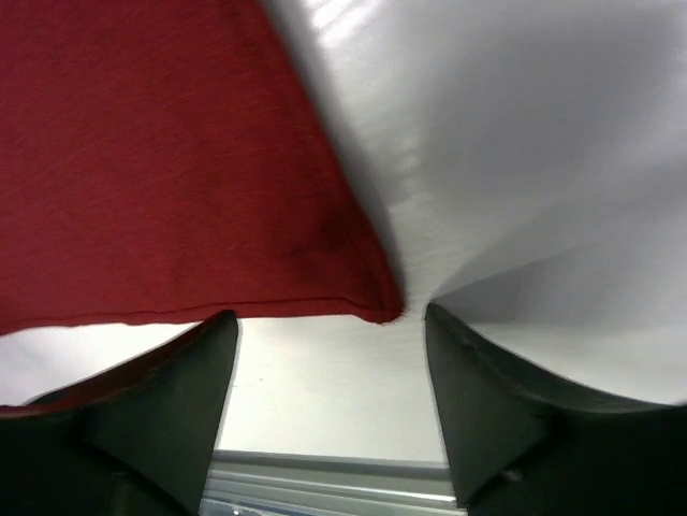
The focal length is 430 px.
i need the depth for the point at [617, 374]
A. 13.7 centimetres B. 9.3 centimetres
A. 13.7 centimetres
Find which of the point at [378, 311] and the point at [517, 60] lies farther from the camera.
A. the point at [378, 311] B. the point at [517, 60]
A. the point at [378, 311]
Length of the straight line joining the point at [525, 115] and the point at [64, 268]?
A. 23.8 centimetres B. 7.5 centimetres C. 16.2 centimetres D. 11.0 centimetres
A. 23.8 centimetres
